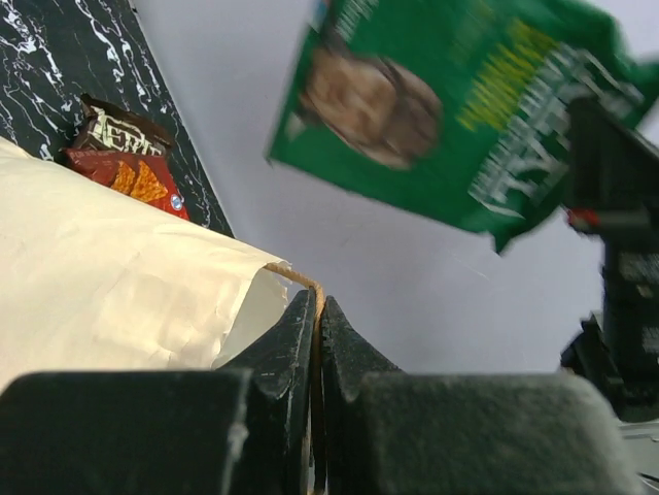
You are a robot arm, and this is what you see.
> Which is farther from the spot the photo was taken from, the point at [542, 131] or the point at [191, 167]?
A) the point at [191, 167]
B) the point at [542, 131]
A) the point at [191, 167]
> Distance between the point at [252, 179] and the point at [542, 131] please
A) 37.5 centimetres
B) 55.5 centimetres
B) 55.5 centimetres
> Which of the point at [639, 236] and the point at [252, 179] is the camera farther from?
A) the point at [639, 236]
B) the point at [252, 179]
B) the point at [252, 179]
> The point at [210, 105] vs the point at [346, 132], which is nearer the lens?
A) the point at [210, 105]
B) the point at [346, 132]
B) the point at [346, 132]
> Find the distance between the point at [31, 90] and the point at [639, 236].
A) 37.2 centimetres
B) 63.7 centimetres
B) 63.7 centimetres
